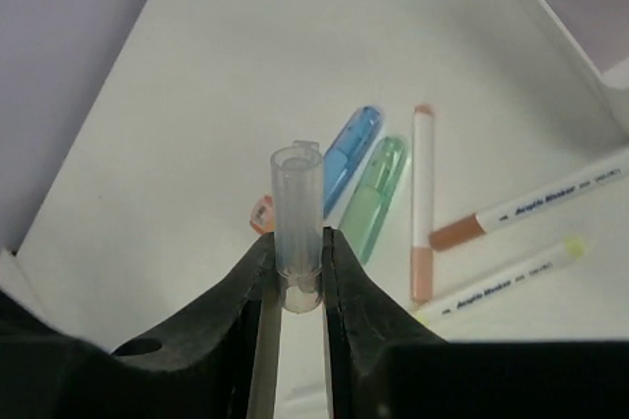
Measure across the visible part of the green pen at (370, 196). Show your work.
Real span: about 2.4 cm
Edge pixels: (354, 190), (389, 203)
Span in the image = sqrt((389 - 354)^2 + (203 - 190)^2) = 37 px
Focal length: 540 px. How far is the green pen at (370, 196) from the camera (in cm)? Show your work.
Distance = focal length * real span / span in the image = 540 * 2.4 / 37 = 35.0 cm
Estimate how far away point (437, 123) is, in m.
0.34
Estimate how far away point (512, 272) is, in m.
0.28
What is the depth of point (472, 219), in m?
0.30
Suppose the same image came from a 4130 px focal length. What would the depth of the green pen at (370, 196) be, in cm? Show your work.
Distance = focal length * real span / span in the image = 4130 * 2.4 / 37 = 267.9 cm
